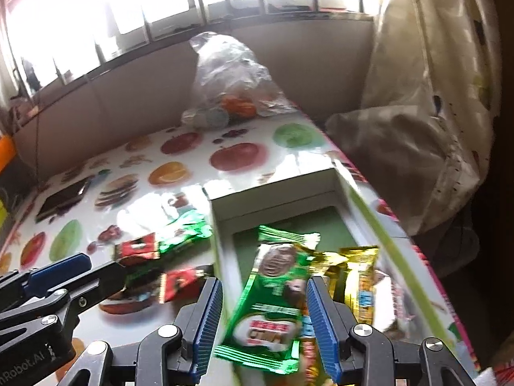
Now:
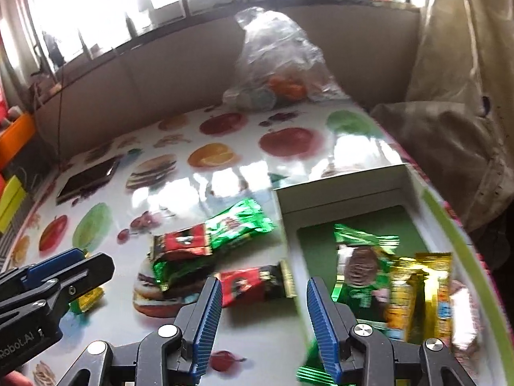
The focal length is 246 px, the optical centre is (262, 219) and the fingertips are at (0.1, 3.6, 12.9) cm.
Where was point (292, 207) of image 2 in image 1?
[228, 214]
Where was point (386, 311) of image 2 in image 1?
[299, 299]
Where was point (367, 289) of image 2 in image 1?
[280, 280]
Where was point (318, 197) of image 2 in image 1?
[252, 203]
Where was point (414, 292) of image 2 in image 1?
[333, 283]
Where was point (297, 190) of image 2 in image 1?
[232, 199]
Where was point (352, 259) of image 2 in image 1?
[270, 254]
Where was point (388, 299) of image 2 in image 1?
[302, 288]
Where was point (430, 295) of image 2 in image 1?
[351, 285]
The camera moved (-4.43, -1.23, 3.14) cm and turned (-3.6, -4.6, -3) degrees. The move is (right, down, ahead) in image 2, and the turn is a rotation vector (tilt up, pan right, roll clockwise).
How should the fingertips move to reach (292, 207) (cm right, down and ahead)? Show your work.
In image 1: (228, 214)
Lens distortion: small
With the camera's turn undone = (228, 214) rotated by (3.6, 4.6, 3) degrees = (249, 197)
Disparity in x = 249 - 292 = -43 px
Pixels from centre = 249 - 262 = -13 px
Depth = (focal length × move right - pixels from centre × move ahead) / disparity = (246 × (-4.43) - (-13) × 3.14) / (-43) = (-1089.78 - (-40.82)) / (-43) = -1048.96 / (-43) = 24.4 cm
Right of the camera = (x - centre x) × depth / focal length = (292 - 262) × 24.4 / 246 = 3.0 cm
Down from the camera = (y - centre y) × depth / focal length = (207 - 219) × 24.4 / 246 = -1.2 cm
From the fingertips = (right, down, depth) - fingertips = (3.0, -1.2, 24.4) - (0.1, 3.6, 12.9) = (2.9, -4.8, 11.5) cm
Between the fingers? no
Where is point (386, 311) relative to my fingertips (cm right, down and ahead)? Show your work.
In image 1: (299, 299)
Lens distortion: too large to triangulate
Depth ≈ 14.2 cm
Right of the camera ≈ 8.3 cm
Down from the camera ≈ 6.1 cm
From the fingertips = (right, down, depth) - fingertips = (8.3, 6.1, 14.2) - (0.1, 3.6, 12.9) = (8.2, 2.5, 1.3) cm
Between the fingers? no
